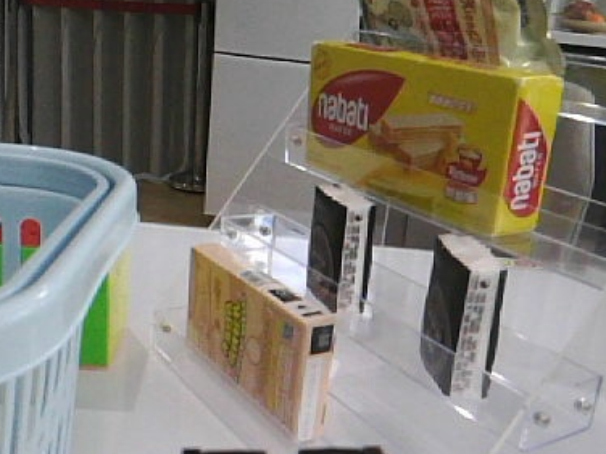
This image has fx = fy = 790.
In camera coordinates, the pale yellow box near column 435, row 134 has a depth of 483 mm.
The pale yellow box near column 435, row 134 is approximately 93 mm in width.
